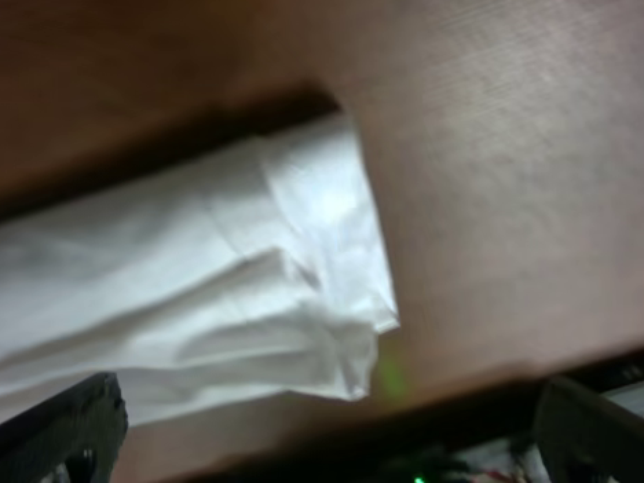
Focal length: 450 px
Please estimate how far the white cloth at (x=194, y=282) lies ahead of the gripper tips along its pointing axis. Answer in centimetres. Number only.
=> 5.9
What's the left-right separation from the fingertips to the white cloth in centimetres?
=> left 4.6
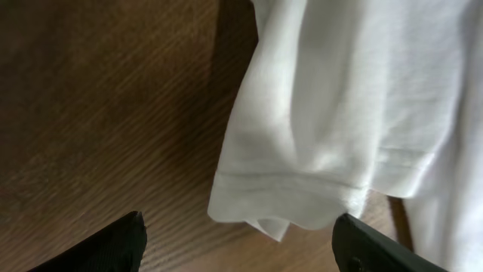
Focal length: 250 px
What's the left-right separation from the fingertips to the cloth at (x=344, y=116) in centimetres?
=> right 3.5
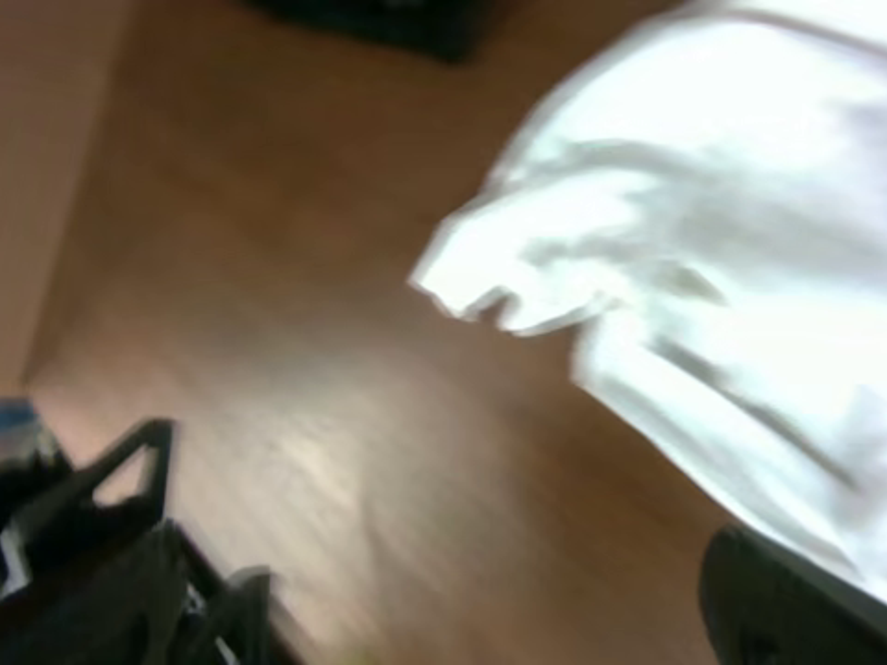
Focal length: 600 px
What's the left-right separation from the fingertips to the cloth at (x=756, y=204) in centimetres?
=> right 15.4
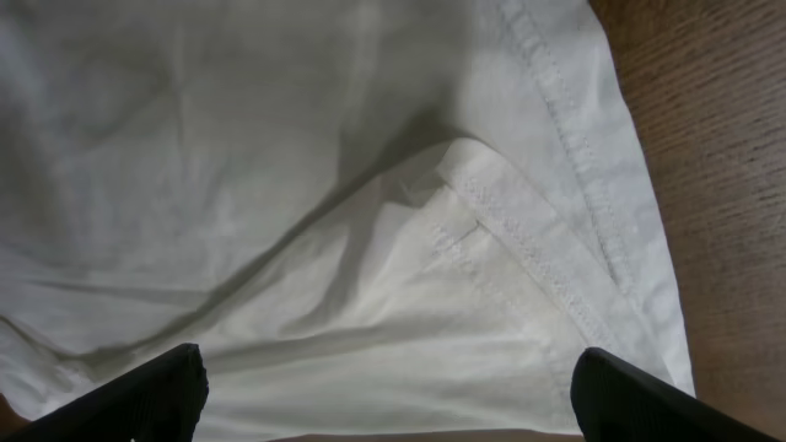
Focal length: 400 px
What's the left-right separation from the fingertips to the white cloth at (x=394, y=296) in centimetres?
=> right 0.2
